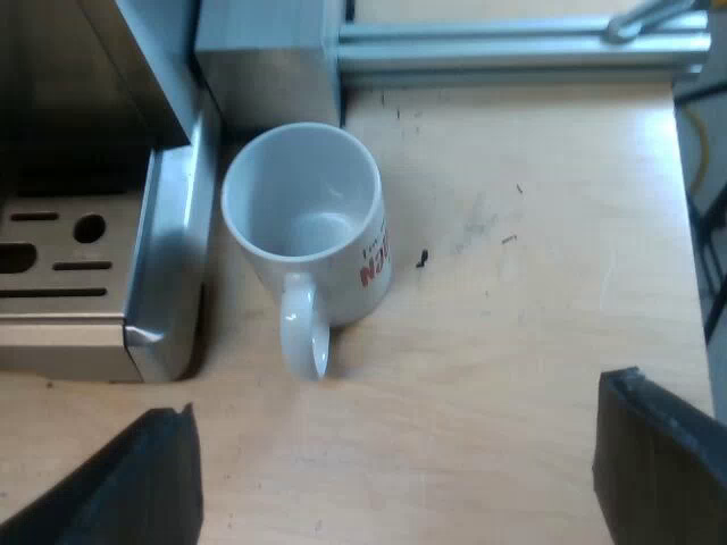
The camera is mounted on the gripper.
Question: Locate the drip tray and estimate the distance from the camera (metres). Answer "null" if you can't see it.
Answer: (165, 284), 0.382 metres

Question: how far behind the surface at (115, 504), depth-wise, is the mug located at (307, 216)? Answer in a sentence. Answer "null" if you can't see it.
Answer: Depth difference is 0.348 metres.

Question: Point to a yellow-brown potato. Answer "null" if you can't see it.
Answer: null

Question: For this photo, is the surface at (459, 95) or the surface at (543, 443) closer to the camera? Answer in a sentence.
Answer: That's the surface at (543, 443).

